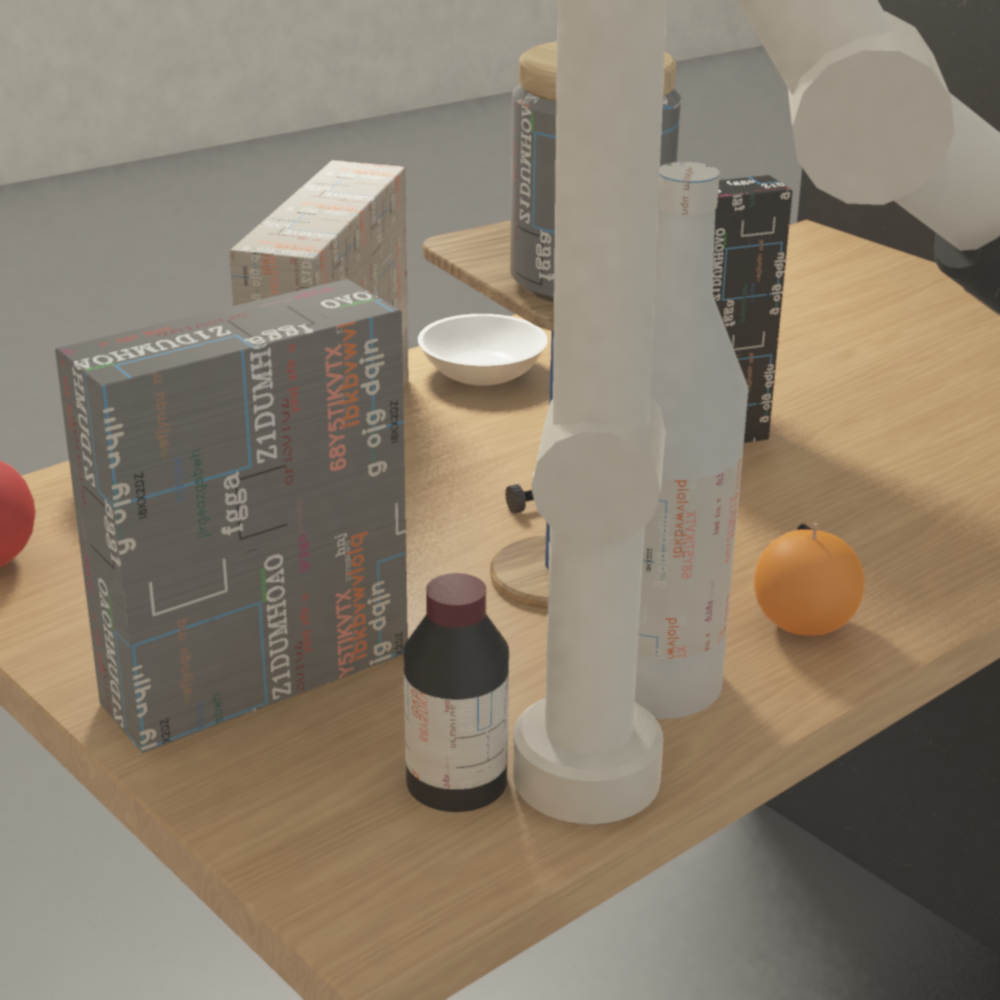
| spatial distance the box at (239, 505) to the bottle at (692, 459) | 24 cm |
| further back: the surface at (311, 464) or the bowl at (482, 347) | The bowl at (482, 347) |
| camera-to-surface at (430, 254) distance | 99 cm |
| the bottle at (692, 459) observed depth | 87 cm |
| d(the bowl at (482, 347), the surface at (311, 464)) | 49 cm |
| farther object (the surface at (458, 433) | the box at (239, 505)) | The surface at (458, 433) |
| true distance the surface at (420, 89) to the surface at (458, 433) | 347 cm |
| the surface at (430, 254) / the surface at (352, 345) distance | 13 cm |
